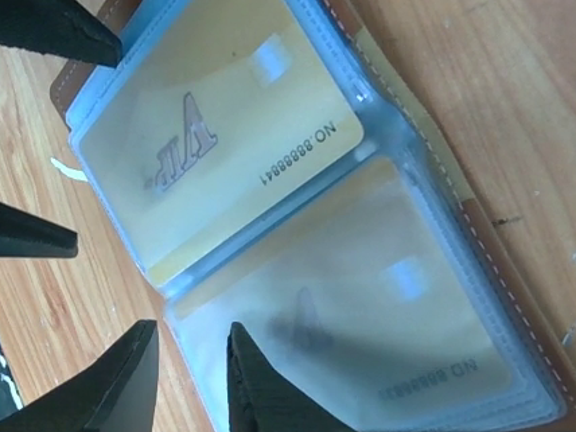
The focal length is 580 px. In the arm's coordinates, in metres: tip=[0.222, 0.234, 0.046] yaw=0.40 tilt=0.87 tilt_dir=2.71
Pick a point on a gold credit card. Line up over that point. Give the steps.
Gold credit card: at (226, 123)
Going straight down, the gripper lands at: (226, 316)
Error right in the picture ≈ 0.003 m
Error up in the picture ≈ 0.052 m
Picture right, in the arm's axes = (cos(yaw), sin(yaw)) = (cos(0.40), sin(0.40)) = (0.921, 0.389)
Picture up, in the arm's axes = (-sin(yaw), cos(yaw)) = (-0.389, 0.921)
Move = error right × picture right + error up × picture up = 0.003 × (0.921, 0.389) + 0.052 × (-0.389, 0.921) = (-0.017, 0.049) m
Target = tip + move = (0.222, 0.234) + (-0.017, 0.049) = (0.205, 0.283) m
Length of the move = √((-0.017)² + 0.049²) = 0.052 m
Lined up already (within 0.02 m)? 0.052 ≥ 0.02, so no
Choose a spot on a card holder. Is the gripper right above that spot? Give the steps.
Card holder: at (257, 143)
Going straight down, the gripper lands at: (226, 316)
Error right in the picture ≈ 0.012 m
Error up in the picture ≈ 0.048 m
Picture right, in the arm's axes = (cos(yaw), sin(yaw)) = (cos(0.40), sin(0.40)) = (0.921, 0.389)
Picture up, in the arm's axes = (-sin(yaw), cos(yaw)) = (-0.389, 0.921)
Move = error right × picture right + error up × picture up = 0.012 × (0.921, 0.389) + 0.048 × (-0.389, 0.921) = (-0.008, 0.049) m
Target = tip + move = (0.222, 0.234) + (-0.008, 0.049) = (0.214, 0.283) m
Length of the move = √((-0.008)² + 0.049²) = 0.050 m
Lined up (within 0.02 m)? 0.050 ≥ 0.02, so no
